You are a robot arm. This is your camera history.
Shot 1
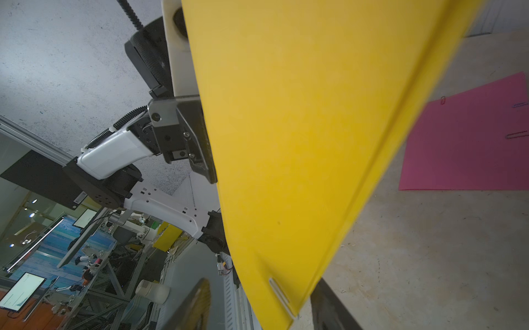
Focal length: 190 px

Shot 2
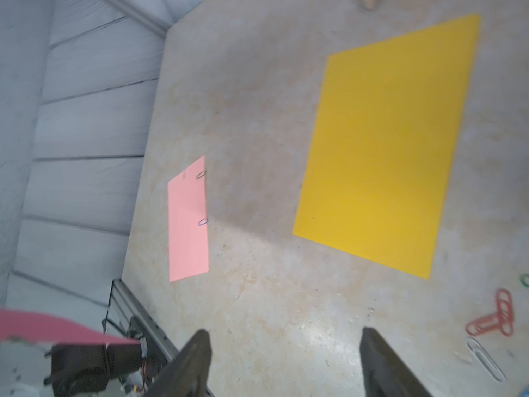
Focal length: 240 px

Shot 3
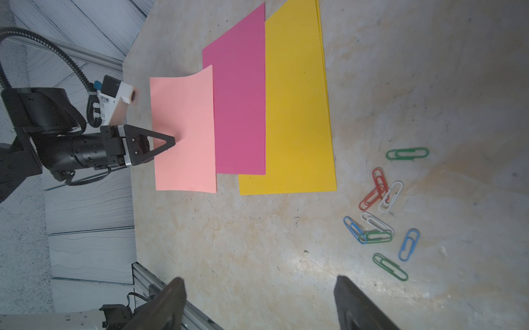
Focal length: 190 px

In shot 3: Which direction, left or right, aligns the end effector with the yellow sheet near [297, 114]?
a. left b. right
b
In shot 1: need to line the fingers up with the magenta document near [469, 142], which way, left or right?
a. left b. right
b
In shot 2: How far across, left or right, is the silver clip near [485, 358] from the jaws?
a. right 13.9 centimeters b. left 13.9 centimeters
a
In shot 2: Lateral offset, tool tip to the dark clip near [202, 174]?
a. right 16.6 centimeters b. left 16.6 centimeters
b
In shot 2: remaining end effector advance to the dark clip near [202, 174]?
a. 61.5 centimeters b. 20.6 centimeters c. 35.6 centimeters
c
